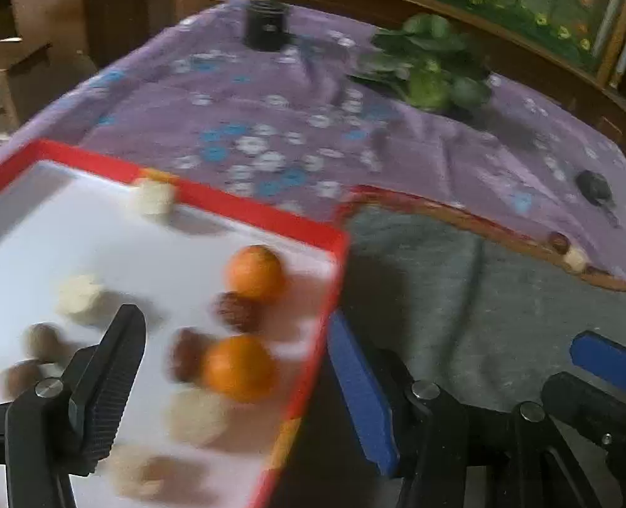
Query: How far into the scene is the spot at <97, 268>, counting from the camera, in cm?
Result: About 21.1 cm from the camera.
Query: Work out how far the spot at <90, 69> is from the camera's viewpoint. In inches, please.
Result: Roughly 37.1 in.
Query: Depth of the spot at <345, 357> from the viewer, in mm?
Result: It's 104 mm away.
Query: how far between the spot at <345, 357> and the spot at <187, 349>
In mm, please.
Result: ~105 mm
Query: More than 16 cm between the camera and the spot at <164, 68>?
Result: yes
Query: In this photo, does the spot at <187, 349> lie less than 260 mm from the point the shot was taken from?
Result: yes
